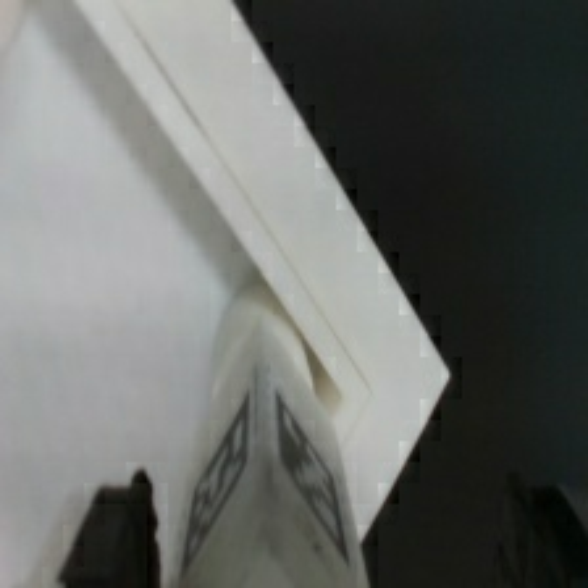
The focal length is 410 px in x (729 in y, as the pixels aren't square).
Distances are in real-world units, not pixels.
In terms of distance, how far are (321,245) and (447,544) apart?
11.4 cm

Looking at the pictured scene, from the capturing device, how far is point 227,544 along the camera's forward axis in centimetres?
7.5

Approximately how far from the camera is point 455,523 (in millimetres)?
189

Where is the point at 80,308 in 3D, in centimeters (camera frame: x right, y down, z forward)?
(-7.6, 0.4, 14.5)

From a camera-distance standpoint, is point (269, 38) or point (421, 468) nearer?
point (269, 38)

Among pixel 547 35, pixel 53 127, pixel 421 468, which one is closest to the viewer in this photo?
pixel 53 127

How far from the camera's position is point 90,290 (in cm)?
14.5

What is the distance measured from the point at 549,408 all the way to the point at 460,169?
79 millimetres

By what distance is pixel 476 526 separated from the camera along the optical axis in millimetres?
191

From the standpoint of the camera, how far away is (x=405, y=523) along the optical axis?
0.607 feet

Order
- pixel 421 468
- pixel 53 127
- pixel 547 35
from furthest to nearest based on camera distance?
pixel 421 468
pixel 547 35
pixel 53 127

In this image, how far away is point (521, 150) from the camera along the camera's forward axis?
16.3 centimetres

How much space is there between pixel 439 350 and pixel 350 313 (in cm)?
5.9

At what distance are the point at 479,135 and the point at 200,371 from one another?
4.62 inches

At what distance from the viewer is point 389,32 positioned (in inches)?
5.83

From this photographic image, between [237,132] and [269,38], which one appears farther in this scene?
[269,38]

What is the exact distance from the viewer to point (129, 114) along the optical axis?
0.137m

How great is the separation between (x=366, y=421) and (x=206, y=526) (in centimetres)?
7.0

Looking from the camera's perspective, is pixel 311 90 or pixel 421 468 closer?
pixel 311 90

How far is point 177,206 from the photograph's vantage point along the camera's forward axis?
144 mm

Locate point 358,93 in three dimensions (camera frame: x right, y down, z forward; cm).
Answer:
(2.2, -4.0, 15.0)

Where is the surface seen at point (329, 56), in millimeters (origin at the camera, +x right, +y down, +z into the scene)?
(11, -46, 146)

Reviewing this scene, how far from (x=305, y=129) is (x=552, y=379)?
0.135m
